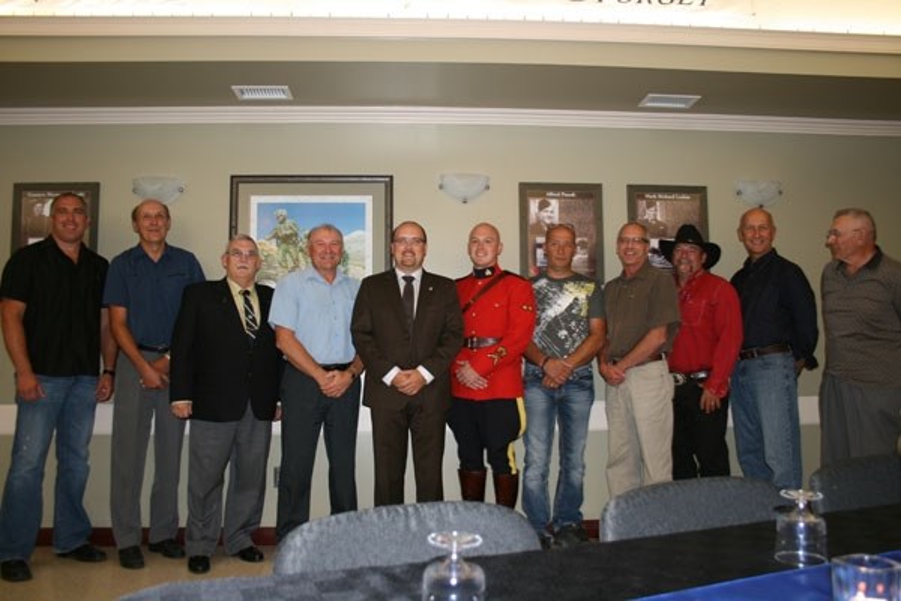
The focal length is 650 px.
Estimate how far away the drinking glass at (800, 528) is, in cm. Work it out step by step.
Edge pixels: (800, 489), (800, 567)
True size ≈ 14.7 cm
Apparent size = 567 - 489 = 78 px
Distance = focal length × true size / apparent size = 650 × 14.7 / 78 = 122.5 cm
